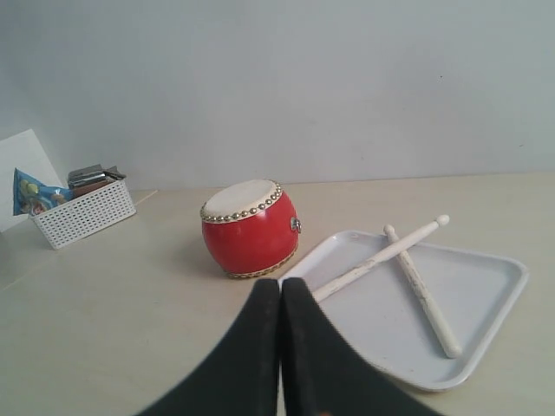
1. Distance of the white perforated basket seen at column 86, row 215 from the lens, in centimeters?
Around 101.1 centimeters.
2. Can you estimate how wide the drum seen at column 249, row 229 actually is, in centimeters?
Around 13.9 centimeters.
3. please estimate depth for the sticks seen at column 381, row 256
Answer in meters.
Around 0.522 meters.
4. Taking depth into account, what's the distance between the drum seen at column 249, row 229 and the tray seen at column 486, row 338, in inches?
Around 12.1 inches.
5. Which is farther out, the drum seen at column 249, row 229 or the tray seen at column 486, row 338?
The drum.
